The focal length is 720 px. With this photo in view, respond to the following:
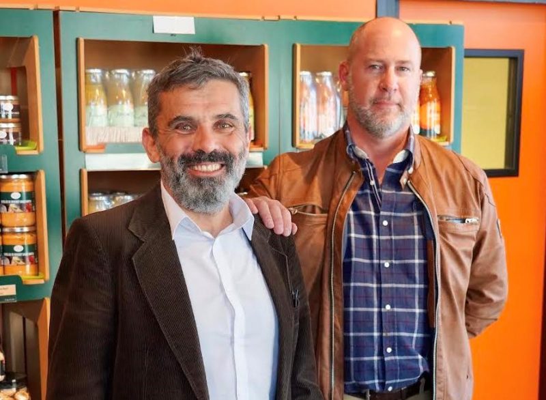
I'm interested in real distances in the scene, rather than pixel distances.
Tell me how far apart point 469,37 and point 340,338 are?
87.5 inches

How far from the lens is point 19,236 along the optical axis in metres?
2.43

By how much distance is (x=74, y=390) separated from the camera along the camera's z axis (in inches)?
56.9

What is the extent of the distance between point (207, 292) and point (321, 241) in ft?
1.86

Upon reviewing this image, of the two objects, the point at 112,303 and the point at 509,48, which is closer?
the point at 112,303

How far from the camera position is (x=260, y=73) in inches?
105

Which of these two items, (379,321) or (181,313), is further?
(379,321)

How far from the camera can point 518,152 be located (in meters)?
3.82

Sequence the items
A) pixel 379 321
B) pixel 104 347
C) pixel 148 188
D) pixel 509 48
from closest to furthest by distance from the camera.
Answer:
pixel 104 347
pixel 379 321
pixel 148 188
pixel 509 48

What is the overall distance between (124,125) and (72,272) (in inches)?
48.3

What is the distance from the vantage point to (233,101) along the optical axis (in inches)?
62.7

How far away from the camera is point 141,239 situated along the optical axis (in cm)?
153

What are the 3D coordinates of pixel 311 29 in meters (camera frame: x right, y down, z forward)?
(0.14, -0.64, 2.67)

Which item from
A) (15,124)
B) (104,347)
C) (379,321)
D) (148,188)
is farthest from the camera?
(148,188)

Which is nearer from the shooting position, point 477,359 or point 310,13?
point 310,13

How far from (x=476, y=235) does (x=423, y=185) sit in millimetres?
259

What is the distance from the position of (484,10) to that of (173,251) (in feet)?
8.96

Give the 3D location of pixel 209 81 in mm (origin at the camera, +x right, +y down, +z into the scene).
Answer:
(-140, -259, 1569)

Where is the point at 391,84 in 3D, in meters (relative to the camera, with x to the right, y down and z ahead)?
(0.33, -0.33, 2.02)

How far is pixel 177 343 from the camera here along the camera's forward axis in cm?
145

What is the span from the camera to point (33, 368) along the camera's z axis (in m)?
2.70

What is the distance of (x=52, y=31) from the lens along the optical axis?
2.37 meters

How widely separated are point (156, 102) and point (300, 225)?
660 mm
